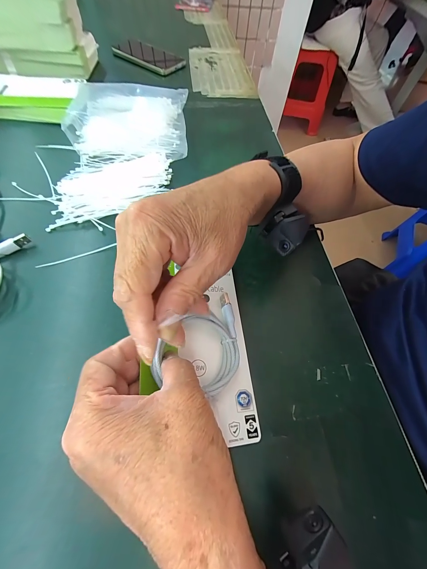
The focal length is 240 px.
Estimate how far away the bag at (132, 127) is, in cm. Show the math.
Edge pixels: (61, 124), (185, 124)
Real size ≈ 19.6 cm
Size in pixels = 185 - 61 = 124 px
Depth = focal length · real size / size in pixels = 240 · 19.6 / 124 = 37.9 cm
